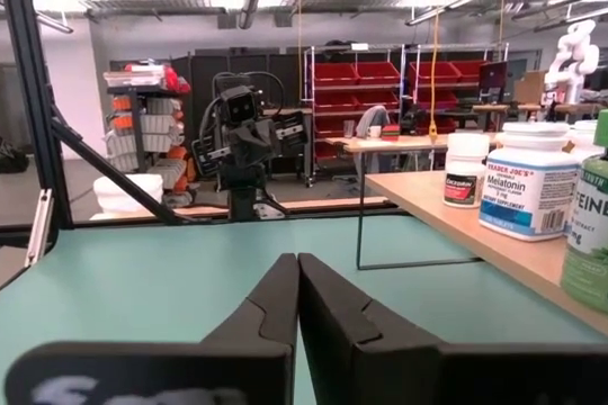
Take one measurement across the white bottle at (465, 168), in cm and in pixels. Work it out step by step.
True span ~ 7.3 cm
Edges: (461, 207), (470, 133)
Span in pixels = sqrt((470 - 461)**2 + (207 - 133)**2) = 75 px
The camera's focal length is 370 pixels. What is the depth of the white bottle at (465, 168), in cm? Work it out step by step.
Distance from the camera = focal length * true span / span in pixels = 370 * 7.3 / 75 = 36.0 cm
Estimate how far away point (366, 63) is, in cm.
434.4
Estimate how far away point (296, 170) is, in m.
4.037
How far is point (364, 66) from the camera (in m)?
4.344
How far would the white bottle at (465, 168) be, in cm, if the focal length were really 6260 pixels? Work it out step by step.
Distance from the camera = focal length * true span / span in pixels = 6260 * 7.3 / 75 = 609.3 cm
